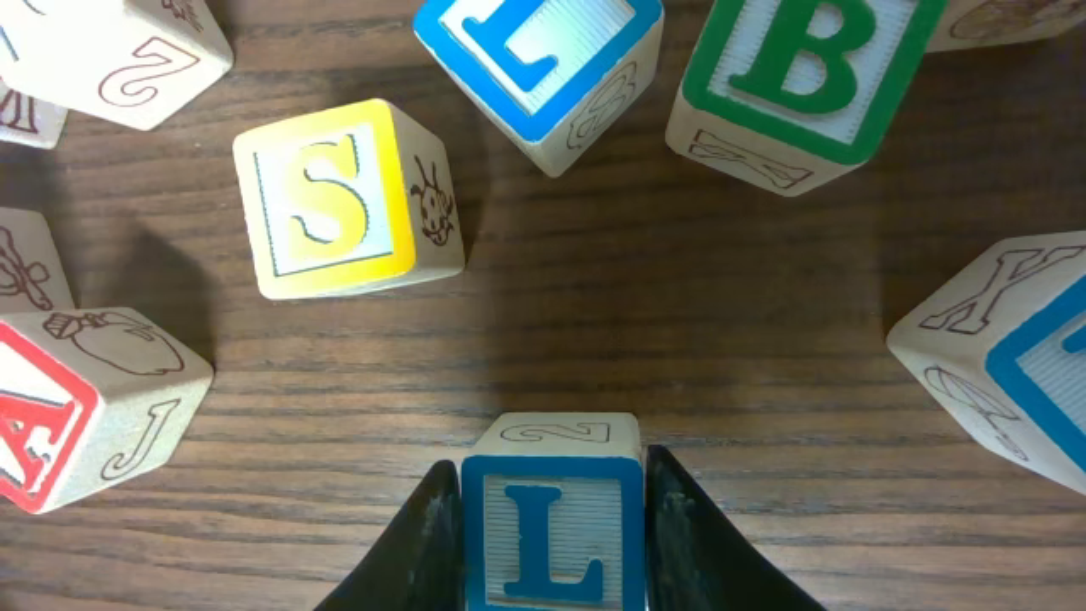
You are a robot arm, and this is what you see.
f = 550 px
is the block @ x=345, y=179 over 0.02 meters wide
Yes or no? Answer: yes
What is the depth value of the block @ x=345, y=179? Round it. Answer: Roughly 9 centimeters.
